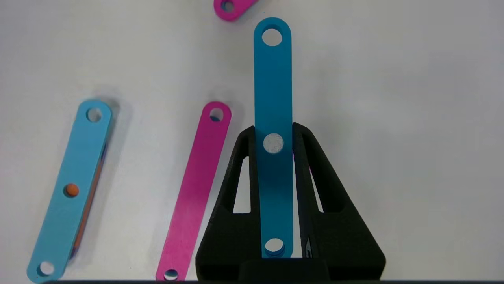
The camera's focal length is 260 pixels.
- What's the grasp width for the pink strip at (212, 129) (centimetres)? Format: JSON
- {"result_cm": 2}
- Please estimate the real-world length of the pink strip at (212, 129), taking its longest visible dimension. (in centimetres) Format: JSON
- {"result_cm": 11}
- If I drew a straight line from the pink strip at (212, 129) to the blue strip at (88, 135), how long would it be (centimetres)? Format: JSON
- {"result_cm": 8}
